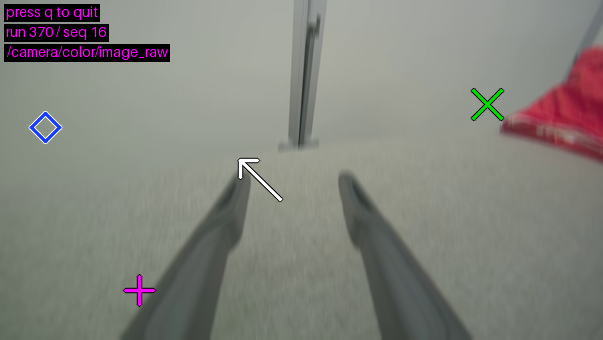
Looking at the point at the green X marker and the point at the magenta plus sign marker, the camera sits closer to the point at the magenta plus sign marker.
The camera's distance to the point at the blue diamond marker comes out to 0.375 m.
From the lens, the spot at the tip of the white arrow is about 0.222 m away.
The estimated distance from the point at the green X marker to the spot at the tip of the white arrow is 0.866 m.
